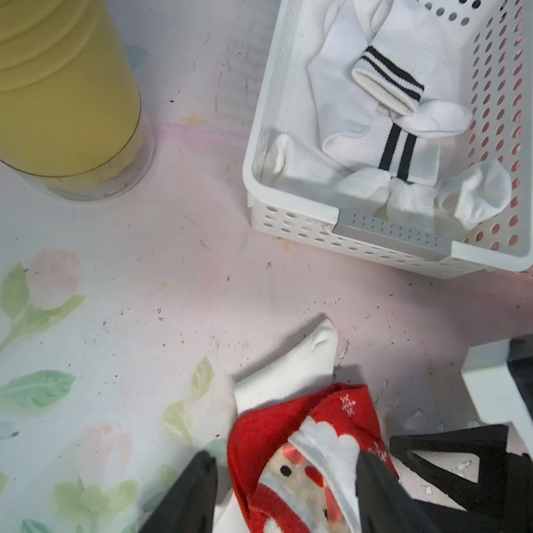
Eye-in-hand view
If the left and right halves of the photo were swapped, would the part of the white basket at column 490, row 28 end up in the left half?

Yes

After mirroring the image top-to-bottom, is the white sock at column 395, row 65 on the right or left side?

Right

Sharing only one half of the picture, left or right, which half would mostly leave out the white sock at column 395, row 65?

Left

